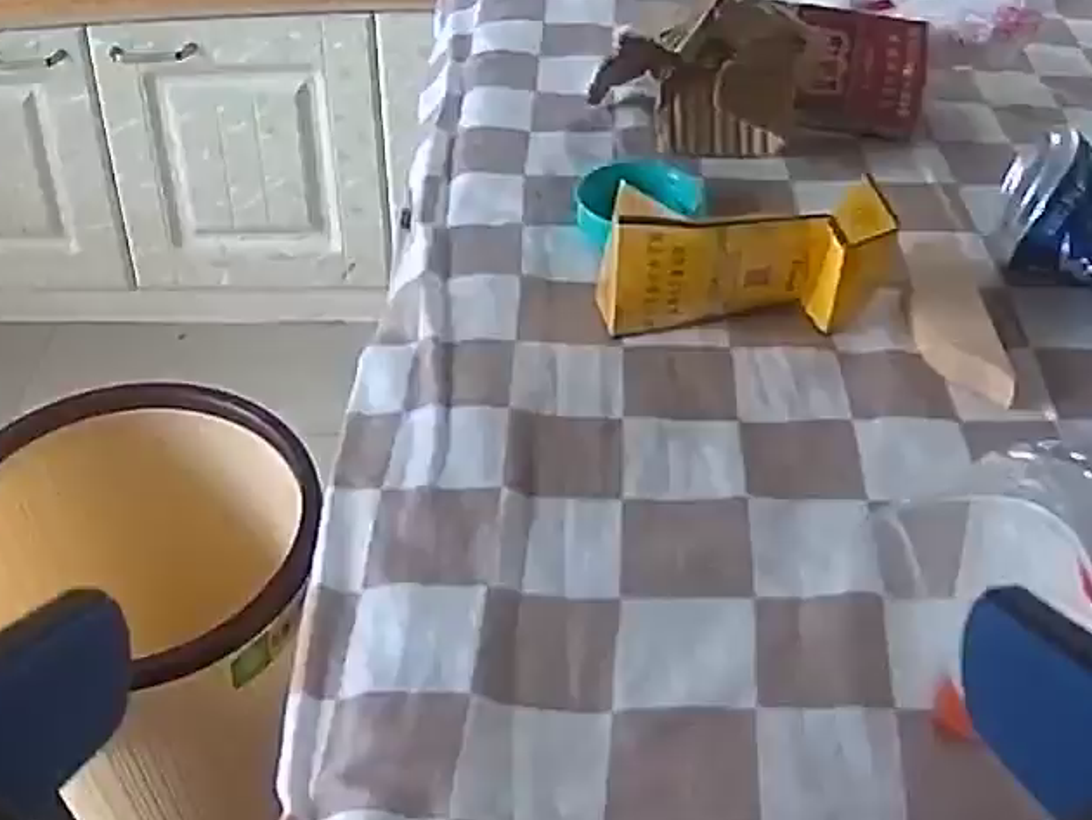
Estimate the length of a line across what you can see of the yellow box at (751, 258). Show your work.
Real size ≈ 10.2 cm
Opposite edges: (601, 262), (894, 256)
Size in pixels = √((894 - 601)² + (262 - 256)²) = 293 px
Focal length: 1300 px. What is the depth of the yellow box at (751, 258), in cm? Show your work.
Depth = focal length × real size / size in pixels = 1300 × 10.2 / 293 = 45.3 cm
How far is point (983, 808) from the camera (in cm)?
29.7
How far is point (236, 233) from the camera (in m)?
1.594
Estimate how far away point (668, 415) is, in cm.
42.6
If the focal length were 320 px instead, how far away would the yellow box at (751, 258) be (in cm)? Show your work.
Depth = focal length × real size / size in pixels = 320 × 10.2 / 293 = 11.1 cm
